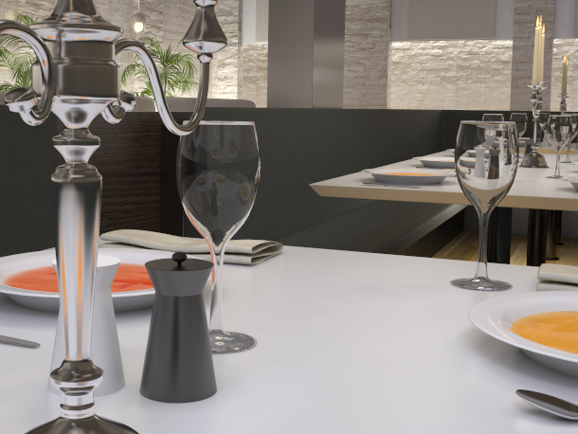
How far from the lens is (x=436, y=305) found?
1.07 meters

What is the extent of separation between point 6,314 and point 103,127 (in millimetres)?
1715

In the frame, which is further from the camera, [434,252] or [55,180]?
[434,252]

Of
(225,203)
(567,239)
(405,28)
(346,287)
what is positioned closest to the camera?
(225,203)

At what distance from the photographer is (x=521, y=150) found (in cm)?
558

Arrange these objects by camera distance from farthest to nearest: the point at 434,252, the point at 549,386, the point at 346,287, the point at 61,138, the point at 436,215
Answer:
the point at 434,252, the point at 436,215, the point at 346,287, the point at 549,386, the point at 61,138

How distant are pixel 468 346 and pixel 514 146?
1.19 feet

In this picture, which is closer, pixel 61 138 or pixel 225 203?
pixel 61 138

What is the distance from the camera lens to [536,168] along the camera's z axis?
364 cm

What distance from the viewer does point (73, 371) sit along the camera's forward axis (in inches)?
18.4

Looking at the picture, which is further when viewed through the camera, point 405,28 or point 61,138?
point 405,28

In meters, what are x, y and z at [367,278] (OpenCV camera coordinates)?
(0.11, 0.09, 1.23)

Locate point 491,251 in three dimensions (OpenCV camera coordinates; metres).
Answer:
(0.64, 0.11, 2.72)

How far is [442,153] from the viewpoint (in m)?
4.76

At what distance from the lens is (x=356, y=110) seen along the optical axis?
4.80 metres

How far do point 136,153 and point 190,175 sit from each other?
2053 millimetres

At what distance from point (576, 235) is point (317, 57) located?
2757 mm

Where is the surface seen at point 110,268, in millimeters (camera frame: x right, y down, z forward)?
(-151, 44, 706)

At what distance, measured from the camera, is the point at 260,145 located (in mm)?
3424

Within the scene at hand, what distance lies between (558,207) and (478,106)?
1056 cm

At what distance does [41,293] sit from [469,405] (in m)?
0.49

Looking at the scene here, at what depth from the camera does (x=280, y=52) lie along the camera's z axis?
5.47 meters

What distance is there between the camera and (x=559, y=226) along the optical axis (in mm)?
6442
